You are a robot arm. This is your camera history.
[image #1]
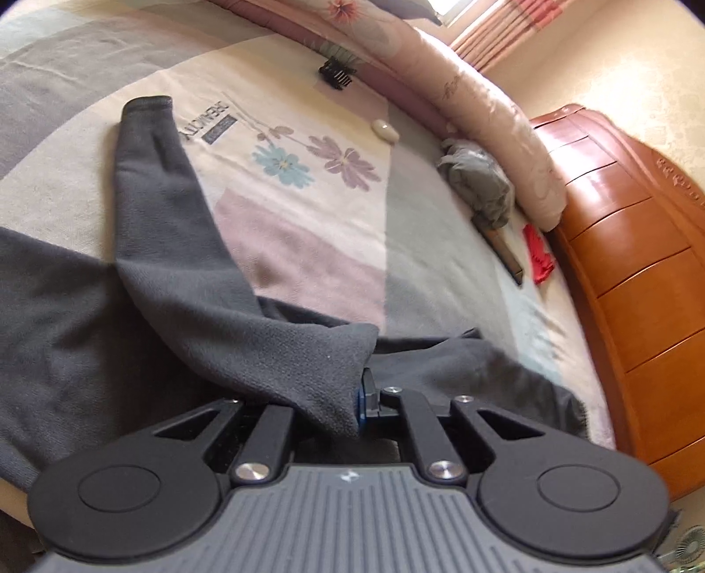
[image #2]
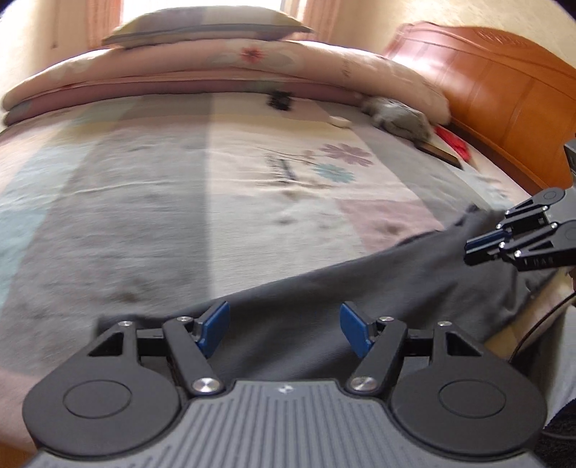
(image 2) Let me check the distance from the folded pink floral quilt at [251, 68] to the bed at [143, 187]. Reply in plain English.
Measured point to point, the folded pink floral quilt at [251, 68] and the bed at [143, 187] are 63.8 cm apart.
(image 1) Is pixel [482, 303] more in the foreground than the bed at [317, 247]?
no
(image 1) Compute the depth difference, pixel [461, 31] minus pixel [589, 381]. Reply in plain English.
The depth of pixel [461, 31] exceeds that of pixel [589, 381] by 107.7 cm.
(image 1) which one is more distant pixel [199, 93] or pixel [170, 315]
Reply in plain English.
For pixel [199, 93] versus pixel [170, 315], the deeper object is pixel [199, 93].
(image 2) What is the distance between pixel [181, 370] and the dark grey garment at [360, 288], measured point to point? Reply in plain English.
Measured in 3D, the distance from pixel [181, 370] to the dark grey garment at [360, 288] is 21.0 cm.
